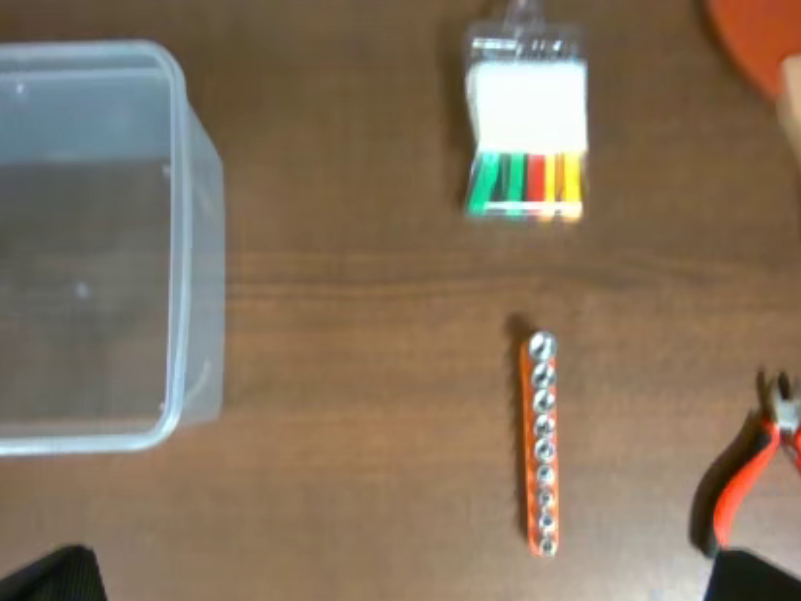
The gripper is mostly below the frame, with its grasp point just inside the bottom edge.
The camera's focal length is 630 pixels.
(1) In this image, how far are the gripper's fingertips from the container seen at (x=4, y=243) in cm?
Solution: 39.2
(2) How far ahead, along the approach direction, is the orange spatula from the gripper fingers in cm?
Solution: 33.9
(3) How far is the orange spatula from the tool's pointing line, up or down, in the wrist camera image in cm? Use signs: + is up.
Solution: +8.3
(4) By how much, and which way, is the orange spatula off to the side of the gripper in cm? Count left as positive.
Solution: -23.4
